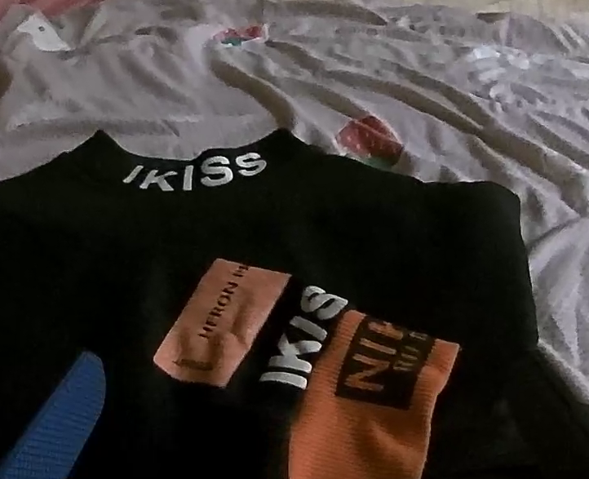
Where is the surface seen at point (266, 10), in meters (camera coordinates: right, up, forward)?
(-0.036, 0.285, 0.578)

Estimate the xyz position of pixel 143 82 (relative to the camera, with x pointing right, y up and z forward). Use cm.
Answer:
(-14.2, 14.5, 43.8)

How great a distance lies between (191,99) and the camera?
40.9cm

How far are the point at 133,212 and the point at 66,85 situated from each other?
0.775ft

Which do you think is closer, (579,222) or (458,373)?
(458,373)

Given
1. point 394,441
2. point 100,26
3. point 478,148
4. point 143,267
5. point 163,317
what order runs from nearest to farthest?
1. point 394,441
2. point 163,317
3. point 143,267
4. point 478,148
5. point 100,26

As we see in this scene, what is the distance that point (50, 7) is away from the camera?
0.702 metres

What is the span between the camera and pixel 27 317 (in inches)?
8.93

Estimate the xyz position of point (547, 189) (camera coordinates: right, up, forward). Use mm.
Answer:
(167, 32, 300)

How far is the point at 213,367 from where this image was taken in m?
0.203

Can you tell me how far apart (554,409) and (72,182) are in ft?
0.991

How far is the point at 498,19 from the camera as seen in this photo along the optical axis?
49.7 centimetres

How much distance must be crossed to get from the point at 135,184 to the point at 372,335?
182 mm

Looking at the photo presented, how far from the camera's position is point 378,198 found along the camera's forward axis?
0.908ft

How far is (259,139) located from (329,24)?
0.848ft

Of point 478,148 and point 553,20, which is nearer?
point 478,148

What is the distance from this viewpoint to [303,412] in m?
0.183

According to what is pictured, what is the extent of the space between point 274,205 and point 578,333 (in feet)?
0.584

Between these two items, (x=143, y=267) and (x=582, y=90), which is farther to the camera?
(x=582, y=90)

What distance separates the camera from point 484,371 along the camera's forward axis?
19.1cm

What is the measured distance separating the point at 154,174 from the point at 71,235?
6.9cm

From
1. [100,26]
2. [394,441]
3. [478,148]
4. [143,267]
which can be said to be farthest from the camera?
[100,26]

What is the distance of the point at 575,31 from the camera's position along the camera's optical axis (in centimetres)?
48.1
